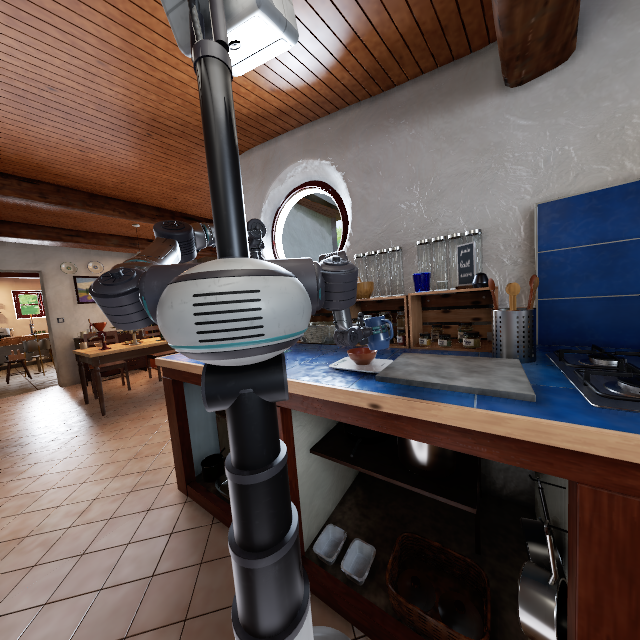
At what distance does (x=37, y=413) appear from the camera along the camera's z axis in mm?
3149

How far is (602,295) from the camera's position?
37.32 inches

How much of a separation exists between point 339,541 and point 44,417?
4.007 m

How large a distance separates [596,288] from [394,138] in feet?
3.989

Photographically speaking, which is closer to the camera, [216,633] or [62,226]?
[216,633]

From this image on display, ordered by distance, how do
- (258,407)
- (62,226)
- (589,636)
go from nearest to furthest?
(258,407)
(589,636)
(62,226)

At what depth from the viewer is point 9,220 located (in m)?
3.043

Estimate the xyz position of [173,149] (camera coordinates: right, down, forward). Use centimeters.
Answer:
(-119.7, -139.3, 196.0)

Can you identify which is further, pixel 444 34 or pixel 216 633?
pixel 444 34

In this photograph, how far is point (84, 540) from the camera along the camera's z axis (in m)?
1.291

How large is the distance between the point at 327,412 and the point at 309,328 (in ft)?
2.500

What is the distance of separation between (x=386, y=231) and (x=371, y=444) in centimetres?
119.2

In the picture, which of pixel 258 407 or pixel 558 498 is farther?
pixel 558 498

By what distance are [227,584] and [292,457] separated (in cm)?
63.1

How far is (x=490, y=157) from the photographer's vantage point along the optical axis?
115.6 centimetres

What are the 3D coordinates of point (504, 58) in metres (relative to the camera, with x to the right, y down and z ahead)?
(0.716, -1.015, 0.931)

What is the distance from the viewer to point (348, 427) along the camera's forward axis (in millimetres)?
1284

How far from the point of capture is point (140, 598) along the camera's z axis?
1007 mm

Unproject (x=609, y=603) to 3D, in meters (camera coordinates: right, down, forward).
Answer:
(0.574, 0.562, 0.475)

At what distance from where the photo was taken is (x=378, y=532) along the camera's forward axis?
115.4cm

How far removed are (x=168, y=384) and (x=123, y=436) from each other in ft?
4.983

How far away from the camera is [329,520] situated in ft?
4.058

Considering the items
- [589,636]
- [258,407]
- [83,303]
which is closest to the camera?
[258,407]
